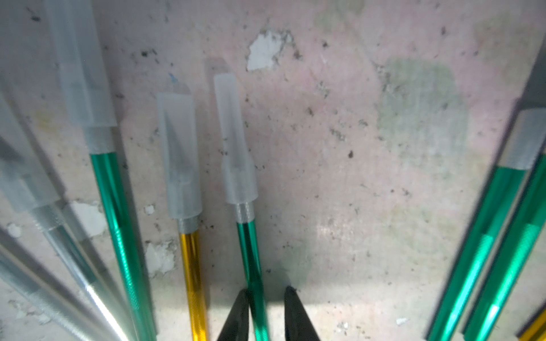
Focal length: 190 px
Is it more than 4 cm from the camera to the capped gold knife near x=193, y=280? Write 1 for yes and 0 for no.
1
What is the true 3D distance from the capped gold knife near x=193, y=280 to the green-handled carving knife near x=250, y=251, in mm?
roughly 26 mm
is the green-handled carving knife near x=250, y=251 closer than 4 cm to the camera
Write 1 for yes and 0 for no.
0
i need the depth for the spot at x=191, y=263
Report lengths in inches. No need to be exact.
roughly 3 in
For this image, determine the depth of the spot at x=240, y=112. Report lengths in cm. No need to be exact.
roughly 7 cm
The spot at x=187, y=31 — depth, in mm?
roughly 64 mm
